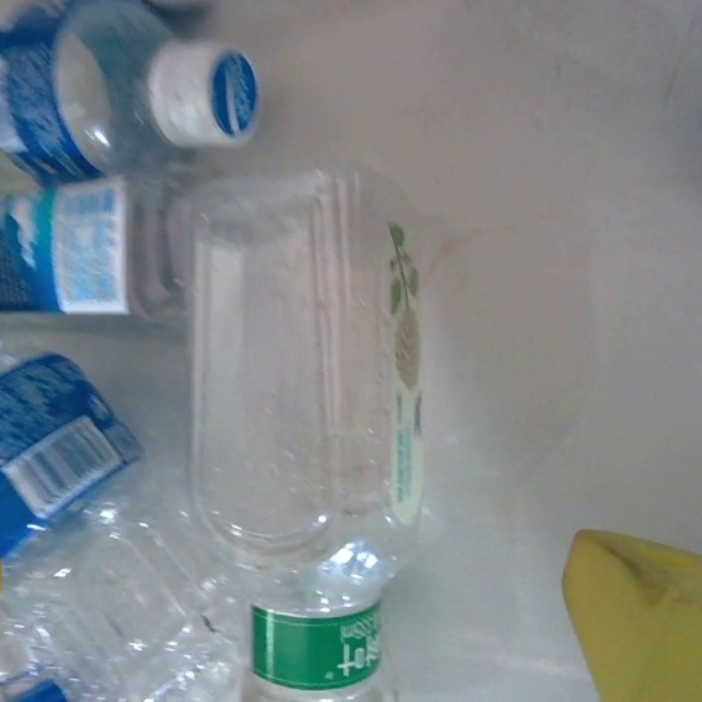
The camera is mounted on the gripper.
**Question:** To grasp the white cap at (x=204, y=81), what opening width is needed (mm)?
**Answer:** 34 millimeters or so.

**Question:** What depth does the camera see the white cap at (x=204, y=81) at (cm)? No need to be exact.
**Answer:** 17 centimeters from the camera.

